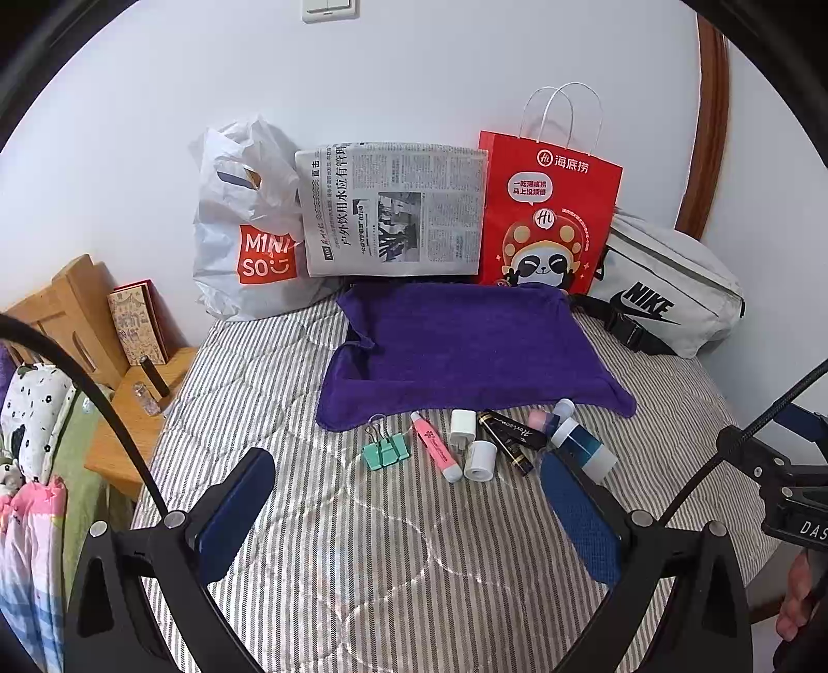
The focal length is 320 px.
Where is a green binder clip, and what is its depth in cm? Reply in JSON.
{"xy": [386, 449], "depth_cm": 30.0}
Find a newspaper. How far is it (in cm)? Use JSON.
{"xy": [383, 208], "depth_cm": 41.0}
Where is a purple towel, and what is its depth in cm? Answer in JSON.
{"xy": [420, 344], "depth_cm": 42.5}
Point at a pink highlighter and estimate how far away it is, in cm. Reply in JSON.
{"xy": [444, 461], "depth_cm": 29.4}
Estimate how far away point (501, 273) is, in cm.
48.5
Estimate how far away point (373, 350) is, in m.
0.414
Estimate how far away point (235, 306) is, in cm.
43.7
